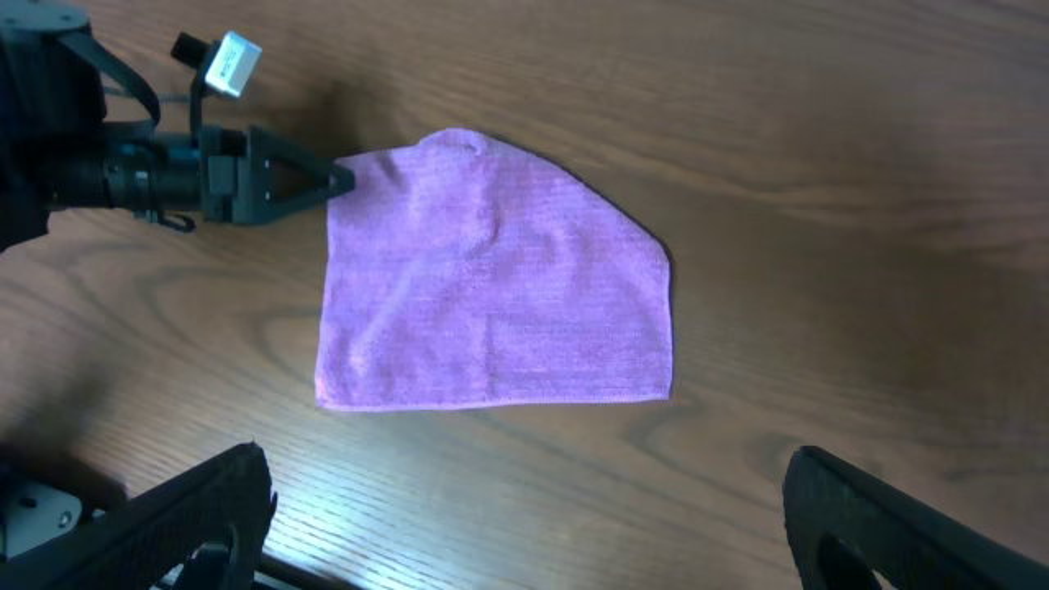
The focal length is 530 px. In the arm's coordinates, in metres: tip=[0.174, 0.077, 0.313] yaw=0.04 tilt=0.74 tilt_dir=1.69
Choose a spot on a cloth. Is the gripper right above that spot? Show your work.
Cloth: at (497, 285)
Going straight down, the gripper lands at: (554, 469)
Error right in the picture ≈ -0.043 m
Error up in the picture ≈ 0.145 m
Picture right, in the arm's axes = (cos(yaw), sin(yaw)) = (cos(0.04), sin(0.04)) = (0.999, 0.040)
Picture up, in the arm's axes = (-sin(yaw), cos(yaw)) = (-0.040, 0.999)
Move = error right · picture right + error up · picture up = -0.043 · (0.999, 0.040) + 0.145 · (-0.040, 0.999) = (-0.049, 0.143) m
Goal = tip + move = (0.174, 0.077) + (-0.049, 0.143) = (0.125, 0.220) m
Length of the move = √((-0.049)² + 0.143²) = 0.151 m
Lined up (within 0.02 m)? 0.151 ≥ 0.02, so no
